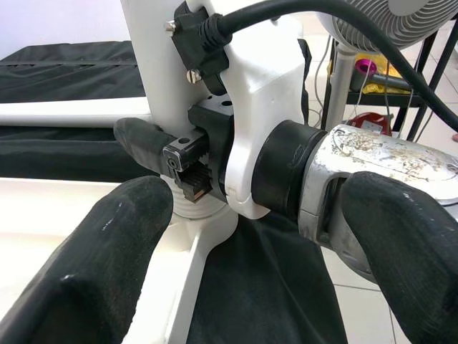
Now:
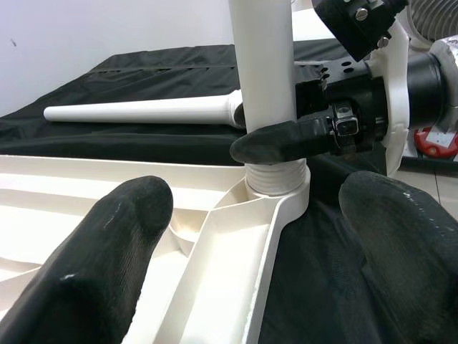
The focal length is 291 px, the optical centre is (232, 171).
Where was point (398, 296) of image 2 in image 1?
on the gripper
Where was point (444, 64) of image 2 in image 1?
moved
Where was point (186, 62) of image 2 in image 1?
[112, 58]
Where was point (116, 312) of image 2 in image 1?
on the gripper
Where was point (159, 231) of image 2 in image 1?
on the gripper
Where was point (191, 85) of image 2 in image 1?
[117, 84]
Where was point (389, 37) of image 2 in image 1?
moved
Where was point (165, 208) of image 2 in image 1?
on the gripper
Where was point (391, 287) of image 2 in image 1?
on the gripper
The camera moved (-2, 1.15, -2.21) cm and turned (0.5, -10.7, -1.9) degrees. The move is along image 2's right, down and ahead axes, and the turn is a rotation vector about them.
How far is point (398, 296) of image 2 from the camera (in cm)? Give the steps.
In image 1: it moves with the camera, so can't triangulate
Estimated depth: about 7.2 cm
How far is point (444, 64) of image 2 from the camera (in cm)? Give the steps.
In image 1: it moved, so can't triangulate
Estimated depth: about 16.6 cm
